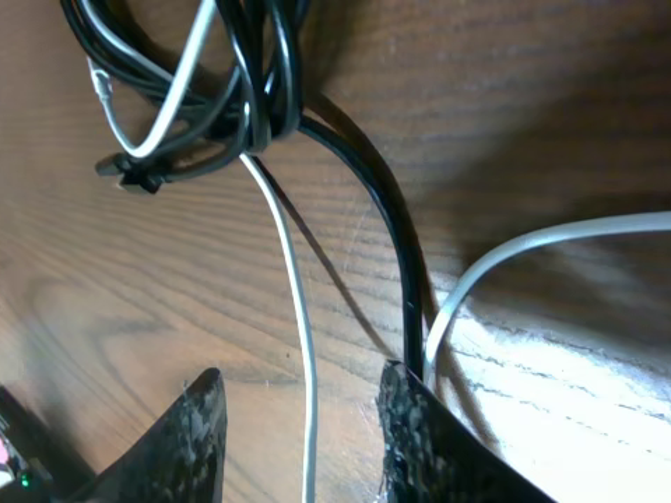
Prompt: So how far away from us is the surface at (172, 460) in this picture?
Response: 6.1 cm

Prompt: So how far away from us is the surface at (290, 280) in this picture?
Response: 14.5 cm

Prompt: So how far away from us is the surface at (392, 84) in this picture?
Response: 10.5 cm

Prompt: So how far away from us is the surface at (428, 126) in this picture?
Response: 10.3 cm

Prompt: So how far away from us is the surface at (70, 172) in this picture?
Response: 22.4 cm

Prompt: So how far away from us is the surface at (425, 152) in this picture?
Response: 10.5 cm

